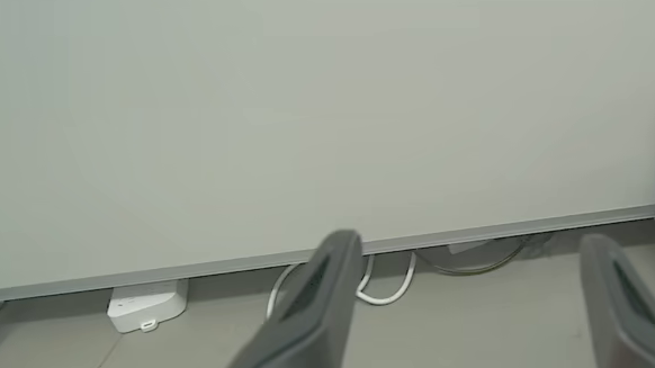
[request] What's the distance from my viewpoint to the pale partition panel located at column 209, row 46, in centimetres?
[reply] It's roughly 59 cm from the lens.
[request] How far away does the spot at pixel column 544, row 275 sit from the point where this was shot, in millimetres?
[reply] 660 mm from the camera.
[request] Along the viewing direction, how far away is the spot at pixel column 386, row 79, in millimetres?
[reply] Estimated at 572 mm.
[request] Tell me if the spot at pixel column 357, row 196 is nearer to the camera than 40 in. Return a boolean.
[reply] True
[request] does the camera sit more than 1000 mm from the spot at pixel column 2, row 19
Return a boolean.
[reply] False
